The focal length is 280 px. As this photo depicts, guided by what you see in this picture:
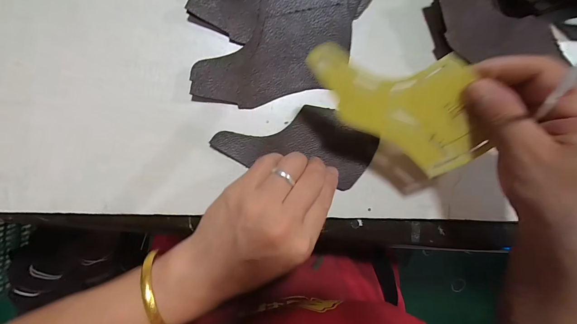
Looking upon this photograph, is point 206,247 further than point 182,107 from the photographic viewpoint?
No

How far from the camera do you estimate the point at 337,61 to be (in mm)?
192

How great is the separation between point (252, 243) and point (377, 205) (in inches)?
5.30

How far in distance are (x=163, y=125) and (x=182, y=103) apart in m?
0.026

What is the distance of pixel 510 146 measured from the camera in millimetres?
179

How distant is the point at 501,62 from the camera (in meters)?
0.181

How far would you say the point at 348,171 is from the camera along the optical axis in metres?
0.259

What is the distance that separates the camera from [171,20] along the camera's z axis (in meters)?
0.250

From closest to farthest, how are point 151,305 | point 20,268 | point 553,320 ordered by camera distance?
point 151,305 → point 553,320 → point 20,268

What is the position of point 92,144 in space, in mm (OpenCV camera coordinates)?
(-176, -16, 247)

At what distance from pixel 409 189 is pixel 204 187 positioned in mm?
192

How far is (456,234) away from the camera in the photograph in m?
0.277

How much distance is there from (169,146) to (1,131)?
140 mm

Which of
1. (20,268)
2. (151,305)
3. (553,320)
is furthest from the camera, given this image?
(20,268)

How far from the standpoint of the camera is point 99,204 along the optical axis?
245 mm

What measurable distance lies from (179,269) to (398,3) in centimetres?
30.5

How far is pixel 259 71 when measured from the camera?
25.1cm

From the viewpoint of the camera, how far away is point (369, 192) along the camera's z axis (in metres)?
0.263

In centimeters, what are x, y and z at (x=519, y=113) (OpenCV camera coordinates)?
(14.7, -3.1, 17.6)

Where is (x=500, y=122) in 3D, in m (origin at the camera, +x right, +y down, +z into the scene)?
(0.138, -0.025, 0.180)

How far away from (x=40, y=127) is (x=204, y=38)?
0.163 metres

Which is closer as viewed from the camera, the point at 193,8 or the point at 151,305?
the point at 151,305

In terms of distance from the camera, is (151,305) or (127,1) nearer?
(151,305)
